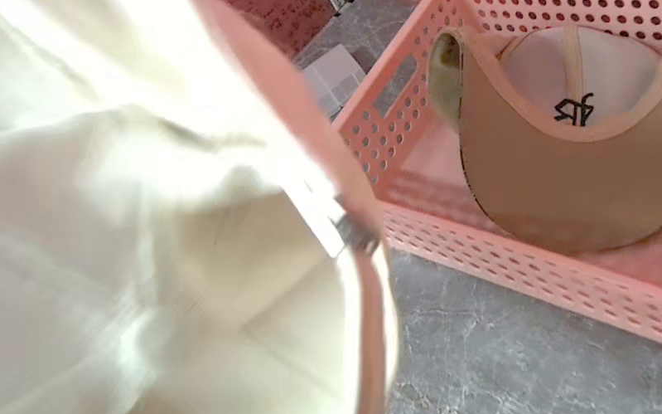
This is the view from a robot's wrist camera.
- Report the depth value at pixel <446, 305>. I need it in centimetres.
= 42
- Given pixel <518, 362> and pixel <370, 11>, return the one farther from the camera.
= pixel <370, 11>
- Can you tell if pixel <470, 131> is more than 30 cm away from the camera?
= yes
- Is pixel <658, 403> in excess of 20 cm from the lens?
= yes
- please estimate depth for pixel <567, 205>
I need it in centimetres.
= 37
